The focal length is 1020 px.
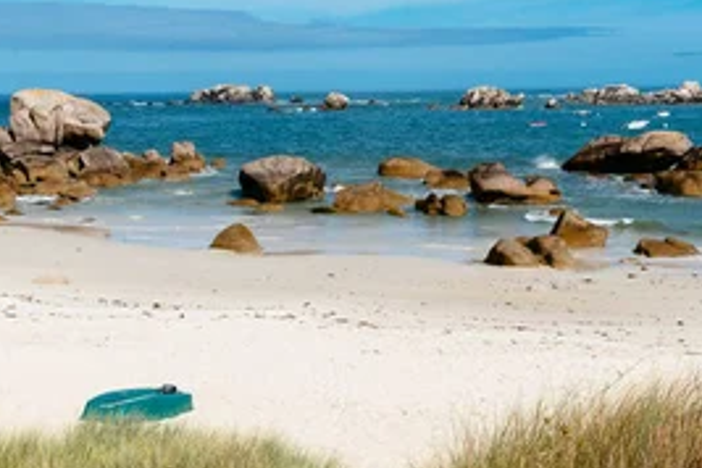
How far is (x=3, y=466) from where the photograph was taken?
6032mm

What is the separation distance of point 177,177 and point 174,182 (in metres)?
2.23

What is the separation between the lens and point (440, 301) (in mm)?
18222

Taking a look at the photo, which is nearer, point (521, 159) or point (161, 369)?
point (161, 369)

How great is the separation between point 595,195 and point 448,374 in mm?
28473

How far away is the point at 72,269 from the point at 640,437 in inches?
731

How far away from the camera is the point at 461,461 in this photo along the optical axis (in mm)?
5124

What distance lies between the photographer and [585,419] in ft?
17.6

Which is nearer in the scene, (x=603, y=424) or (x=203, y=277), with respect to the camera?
(x=603, y=424)

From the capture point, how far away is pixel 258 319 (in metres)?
15.3

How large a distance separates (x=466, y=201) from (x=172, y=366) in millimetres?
25369

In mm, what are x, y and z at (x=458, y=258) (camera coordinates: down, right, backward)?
(592, 2543, -24071)

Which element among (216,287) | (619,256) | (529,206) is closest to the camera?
(216,287)

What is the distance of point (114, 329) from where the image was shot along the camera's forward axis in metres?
14.0

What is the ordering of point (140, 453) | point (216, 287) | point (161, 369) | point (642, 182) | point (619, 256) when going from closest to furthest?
point (140, 453) < point (161, 369) < point (216, 287) < point (619, 256) < point (642, 182)

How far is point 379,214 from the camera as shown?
33349 millimetres

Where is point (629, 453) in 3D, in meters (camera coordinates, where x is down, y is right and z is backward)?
(1.00, 1.26, -4.63)

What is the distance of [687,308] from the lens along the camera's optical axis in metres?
17.2

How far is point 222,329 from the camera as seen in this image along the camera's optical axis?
46.4ft

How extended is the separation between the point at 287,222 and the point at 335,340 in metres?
18.3

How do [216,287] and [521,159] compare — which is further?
[521,159]

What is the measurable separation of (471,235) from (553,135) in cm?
4970

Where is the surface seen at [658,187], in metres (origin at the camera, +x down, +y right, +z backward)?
(-1.76, 11.83, -39.30)
